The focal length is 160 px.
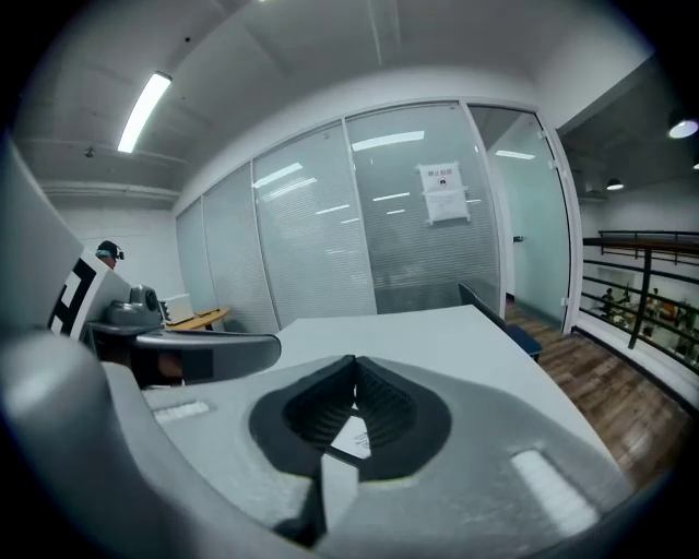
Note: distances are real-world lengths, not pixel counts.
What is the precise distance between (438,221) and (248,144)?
2334mm

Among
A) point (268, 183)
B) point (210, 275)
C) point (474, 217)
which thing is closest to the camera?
point (474, 217)

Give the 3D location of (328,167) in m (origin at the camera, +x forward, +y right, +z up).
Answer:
(1.368, -0.229, 0.985)

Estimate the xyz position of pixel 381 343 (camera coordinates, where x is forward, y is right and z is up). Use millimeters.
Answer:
(592, 108, -262)

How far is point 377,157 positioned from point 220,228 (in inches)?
82.67

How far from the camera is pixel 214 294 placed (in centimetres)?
205.9

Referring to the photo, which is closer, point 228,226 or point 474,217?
point 474,217

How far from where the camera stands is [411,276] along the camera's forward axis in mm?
1358

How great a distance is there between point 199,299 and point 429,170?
3664 millimetres

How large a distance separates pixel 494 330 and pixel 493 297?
103.0 cm

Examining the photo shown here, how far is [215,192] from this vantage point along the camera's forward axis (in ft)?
5.758

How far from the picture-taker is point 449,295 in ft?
4.279

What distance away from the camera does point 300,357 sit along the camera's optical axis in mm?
572

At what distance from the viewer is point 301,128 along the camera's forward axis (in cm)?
136.2

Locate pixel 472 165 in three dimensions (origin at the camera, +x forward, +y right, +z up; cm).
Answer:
(107.5, 101.6, 92.6)

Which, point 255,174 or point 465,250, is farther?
point 255,174

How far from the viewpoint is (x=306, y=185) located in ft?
4.739

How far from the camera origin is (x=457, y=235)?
3.983 feet

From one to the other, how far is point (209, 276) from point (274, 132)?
7.120 ft

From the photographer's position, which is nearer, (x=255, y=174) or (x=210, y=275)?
(x=255, y=174)

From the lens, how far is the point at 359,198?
135.1cm

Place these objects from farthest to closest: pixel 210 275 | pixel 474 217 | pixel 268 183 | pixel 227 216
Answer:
pixel 210 275, pixel 227 216, pixel 268 183, pixel 474 217

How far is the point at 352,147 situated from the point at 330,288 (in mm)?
1327
